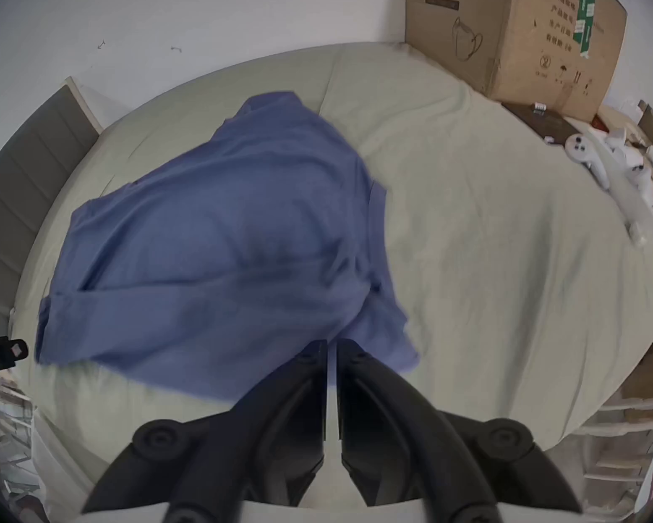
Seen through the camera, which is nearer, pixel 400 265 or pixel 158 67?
pixel 400 265

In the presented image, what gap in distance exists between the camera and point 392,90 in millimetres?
400

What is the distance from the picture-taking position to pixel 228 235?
0.797 feet

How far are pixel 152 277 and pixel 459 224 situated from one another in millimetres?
359

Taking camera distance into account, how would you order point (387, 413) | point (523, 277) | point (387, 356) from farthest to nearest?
point (523, 277) → point (387, 356) → point (387, 413)

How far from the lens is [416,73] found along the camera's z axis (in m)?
0.451

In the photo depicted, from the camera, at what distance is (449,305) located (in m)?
0.200

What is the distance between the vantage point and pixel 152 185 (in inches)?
12.01

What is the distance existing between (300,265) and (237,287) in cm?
6.3

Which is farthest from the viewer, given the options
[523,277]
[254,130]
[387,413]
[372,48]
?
[372,48]

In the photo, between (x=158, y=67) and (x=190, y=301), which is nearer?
(x=190, y=301)

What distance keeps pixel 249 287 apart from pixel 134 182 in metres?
0.391

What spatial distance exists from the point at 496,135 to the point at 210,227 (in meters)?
0.474

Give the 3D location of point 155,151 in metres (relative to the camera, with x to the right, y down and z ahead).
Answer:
(-0.388, -0.240, 0.407)

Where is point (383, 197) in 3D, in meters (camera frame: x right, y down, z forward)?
(0.065, -0.073, 0.260)

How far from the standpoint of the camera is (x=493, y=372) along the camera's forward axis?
0.164 metres

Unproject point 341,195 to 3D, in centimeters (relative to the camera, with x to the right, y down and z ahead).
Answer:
(1.6, -7.2, 25.2)

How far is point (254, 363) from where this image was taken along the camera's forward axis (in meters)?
0.180

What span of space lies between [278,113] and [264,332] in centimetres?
31.9

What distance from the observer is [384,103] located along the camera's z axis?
370mm

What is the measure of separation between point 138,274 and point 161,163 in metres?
0.265

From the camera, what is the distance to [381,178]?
27.9 cm

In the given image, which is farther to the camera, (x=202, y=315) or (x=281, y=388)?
(x=202, y=315)
